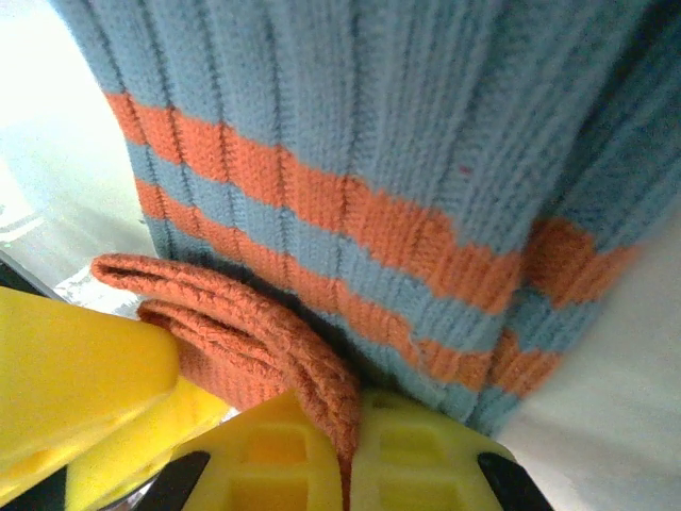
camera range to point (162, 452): 131 mm
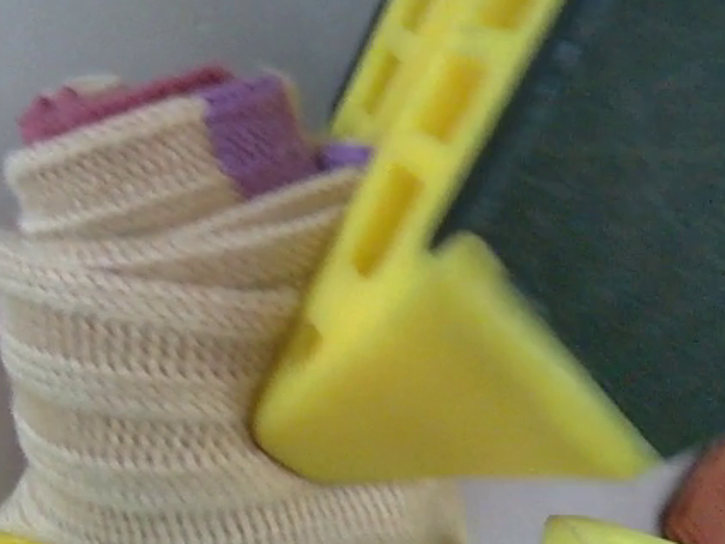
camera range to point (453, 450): 68 mm
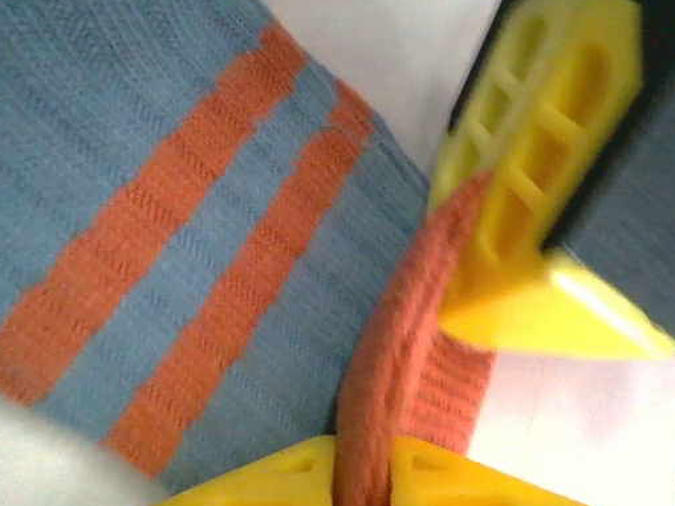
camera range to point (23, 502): 75 mm
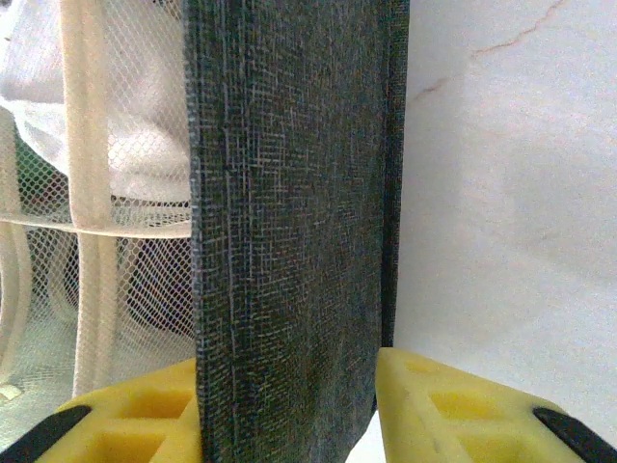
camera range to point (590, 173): 108 mm
